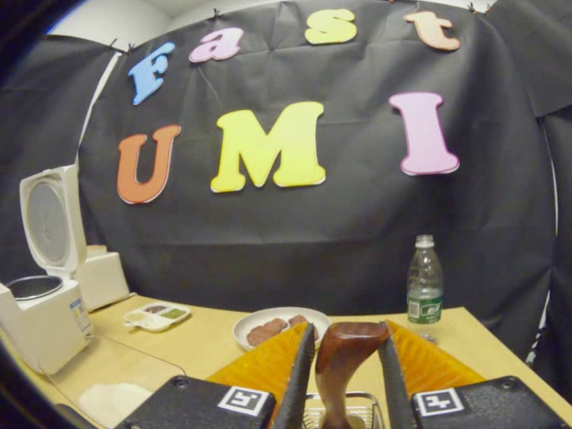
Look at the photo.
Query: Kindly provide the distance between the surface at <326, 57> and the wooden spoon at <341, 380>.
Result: Approximately 94.3cm
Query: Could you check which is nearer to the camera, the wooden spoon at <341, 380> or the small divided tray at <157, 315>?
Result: The wooden spoon
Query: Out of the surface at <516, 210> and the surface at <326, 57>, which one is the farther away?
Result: The surface at <326, 57>
